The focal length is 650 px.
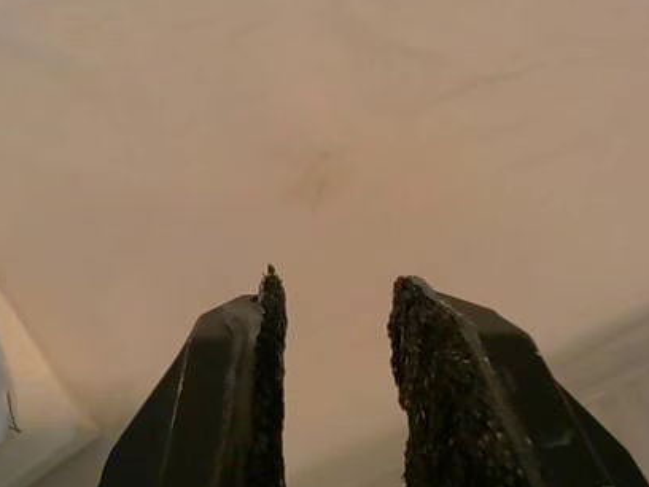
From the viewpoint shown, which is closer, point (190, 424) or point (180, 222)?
point (190, 424)

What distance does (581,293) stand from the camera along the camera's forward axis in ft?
0.98

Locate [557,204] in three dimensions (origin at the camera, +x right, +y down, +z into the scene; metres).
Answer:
(0.108, -0.018, 0.306)

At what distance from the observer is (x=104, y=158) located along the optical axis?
10.49 inches

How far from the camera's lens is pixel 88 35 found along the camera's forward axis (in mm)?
289

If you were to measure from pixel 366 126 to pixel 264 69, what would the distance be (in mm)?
55

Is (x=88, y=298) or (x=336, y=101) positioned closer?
(x=88, y=298)

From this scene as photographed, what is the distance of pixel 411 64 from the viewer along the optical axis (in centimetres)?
31.6

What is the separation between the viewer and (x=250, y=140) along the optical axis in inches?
11.15

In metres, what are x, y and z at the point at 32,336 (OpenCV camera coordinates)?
(-0.108, 0.035, 0.227)

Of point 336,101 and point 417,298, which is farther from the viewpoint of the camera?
point 336,101

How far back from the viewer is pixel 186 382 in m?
0.07

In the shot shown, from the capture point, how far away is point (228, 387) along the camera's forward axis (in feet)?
0.24

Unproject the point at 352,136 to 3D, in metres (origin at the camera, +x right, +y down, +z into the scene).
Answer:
(0.012, -0.049, 0.295)

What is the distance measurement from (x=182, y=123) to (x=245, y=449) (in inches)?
9.17

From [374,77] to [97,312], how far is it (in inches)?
6.64

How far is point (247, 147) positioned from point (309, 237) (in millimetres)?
50

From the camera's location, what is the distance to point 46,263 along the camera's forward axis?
0.796 ft

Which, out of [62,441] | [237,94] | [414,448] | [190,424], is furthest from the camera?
[237,94]

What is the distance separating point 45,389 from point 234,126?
0.14 m

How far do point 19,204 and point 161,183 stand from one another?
5.8cm

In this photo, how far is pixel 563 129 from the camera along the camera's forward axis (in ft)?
1.05

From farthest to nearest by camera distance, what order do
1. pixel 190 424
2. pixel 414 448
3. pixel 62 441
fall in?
pixel 62 441, pixel 414 448, pixel 190 424
